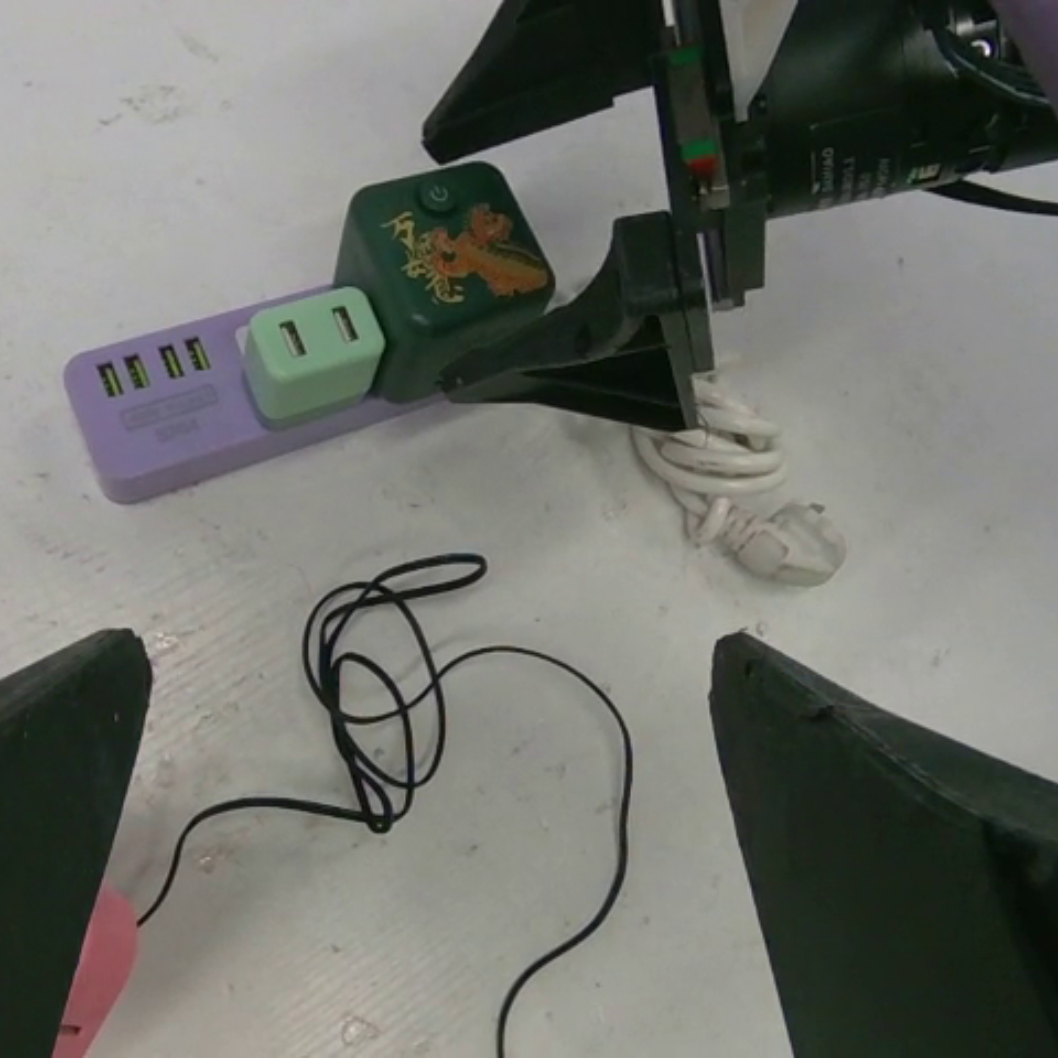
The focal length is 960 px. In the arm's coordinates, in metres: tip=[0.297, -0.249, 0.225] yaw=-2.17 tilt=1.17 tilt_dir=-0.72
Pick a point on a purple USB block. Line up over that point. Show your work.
Purple USB block: pixel (173, 430)
Spot straight below the gripper: (283, 733)
Error right in the picture ≈ -0.047 m
Error up in the picture ≈ 0.099 m
Picture right, in the arm's axes = (cos(yaw), sin(yaw)) = (cos(-2.17), sin(-2.17)) = (-0.564, -0.826)
Picture up, in the arm's axes = (-sin(yaw), cos(yaw)) = (0.826, -0.564)
Move = error right * picture right + error up * picture up = -0.047 * (-0.564, -0.826) + 0.099 * (0.826, -0.564) = (0.108, -0.017) m
Target = tip + move = (0.297, -0.249) + (0.108, -0.017) = (0.405, -0.266) m
Length of the move = sqrt(0.108^2 + (-0.017)^2) = 0.109 m
Lined up already (within 0.02 m)? 0.109 >= 0.02, so no
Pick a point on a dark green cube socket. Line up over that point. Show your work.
Dark green cube socket: pixel (439, 247)
Spot straight below the gripper: (283, 733)
Error right in the picture ≈ 0.031 m
Error up in the picture ≈ 0.147 m
Picture right, in the arm's axes = (cos(yaw), sin(yaw)) = (cos(-2.17), sin(-2.17)) = (-0.564, -0.826)
Picture up, in the arm's axes = (-sin(yaw), cos(yaw)) = (0.826, -0.564)
Move = error right * picture right + error up * picture up = 0.031 * (-0.564, -0.826) + 0.147 * (0.826, -0.564) = (0.104, -0.109) m
Target = tip + move = (0.297, -0.249) + (0.104, -0.109) = (0.401, -0.358) m
Length of the move = sqrt(0.104^2 + (-0.109)^2) = 0.151 m
Lined up already (within 0.02 m)? 0.151 >= 0.02, so no
